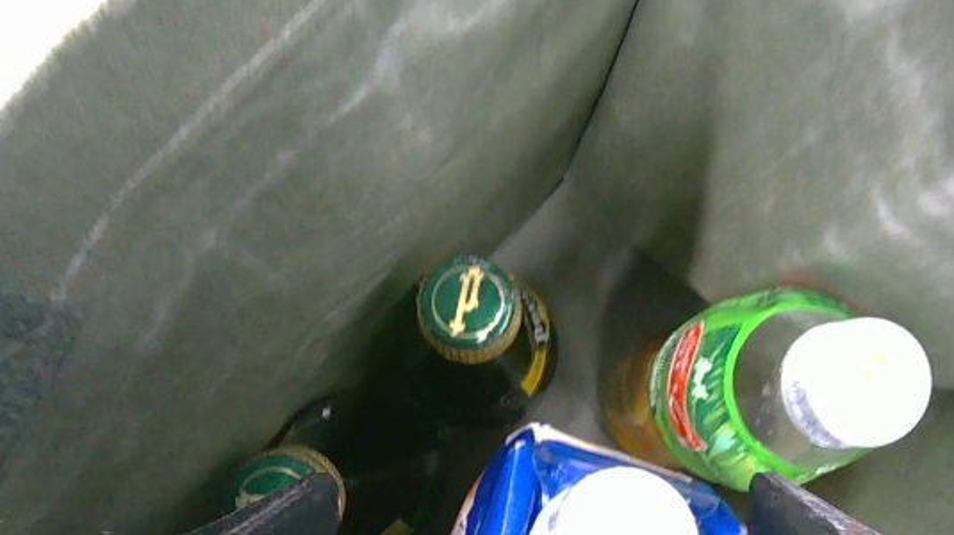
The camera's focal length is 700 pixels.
At a 50 millimeters opening, is the white cap at <858, 373> too wide for the gripper fingers? No.
In this wrist photo, which way must the white cap at <858, 373> be shifted sideways to sit at the horizontal centre? Left.
